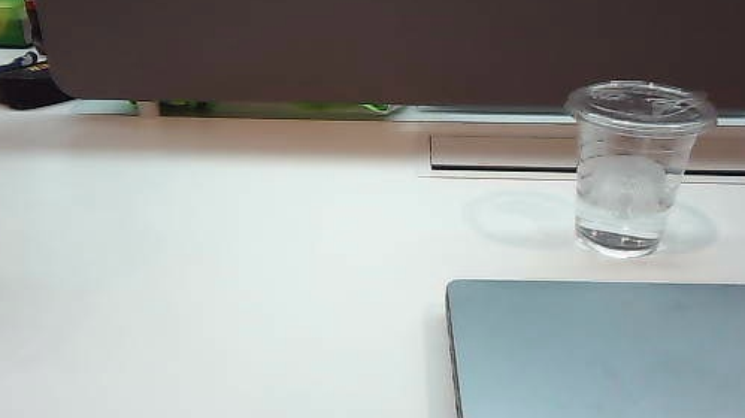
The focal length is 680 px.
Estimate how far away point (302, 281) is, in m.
0.455
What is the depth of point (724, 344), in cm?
36.1
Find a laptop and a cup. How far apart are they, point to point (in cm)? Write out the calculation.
Laptop: at (638, 417), depth ~ 31.2 cm
Cup: at (638, 127), depth ~ 43.2 cm
Difference across the image ~ 15.2 cm
Depth difference = 43.2 - 31.2 = 12.0 cm
Straight-line distance = sqrt(difference across the image**2 + depth difference**2) = sqrt(15.2**2 + 12.0**2) = 19.4 cm
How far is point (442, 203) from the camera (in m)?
0.564
